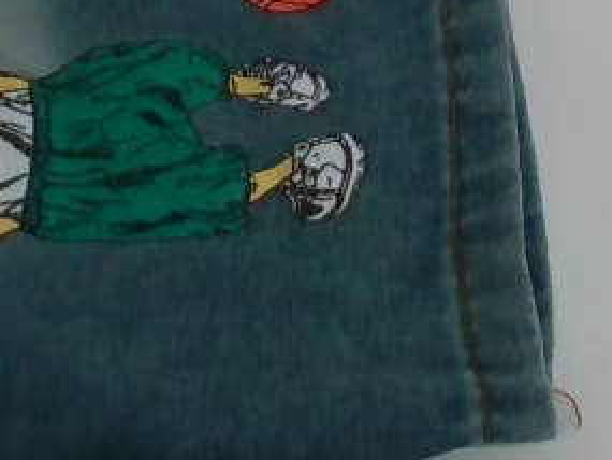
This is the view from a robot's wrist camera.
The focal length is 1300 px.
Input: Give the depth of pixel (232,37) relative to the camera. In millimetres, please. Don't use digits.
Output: Three hundred forty millimetres
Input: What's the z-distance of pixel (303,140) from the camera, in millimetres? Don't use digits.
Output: Three hundred twenty-three millimetres
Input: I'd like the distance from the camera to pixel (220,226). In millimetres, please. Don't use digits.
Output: Three hundred fifteen millimetres
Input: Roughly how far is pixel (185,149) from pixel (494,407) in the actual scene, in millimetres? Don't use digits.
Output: One hundred two millimetres
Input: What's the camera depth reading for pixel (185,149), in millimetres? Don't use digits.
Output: Three hundred twenty-six millimetres
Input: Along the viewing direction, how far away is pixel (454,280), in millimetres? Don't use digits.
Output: Three hundred two millimetres
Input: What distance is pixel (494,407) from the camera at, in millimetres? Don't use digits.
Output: Two hundred eighty-five millimetres
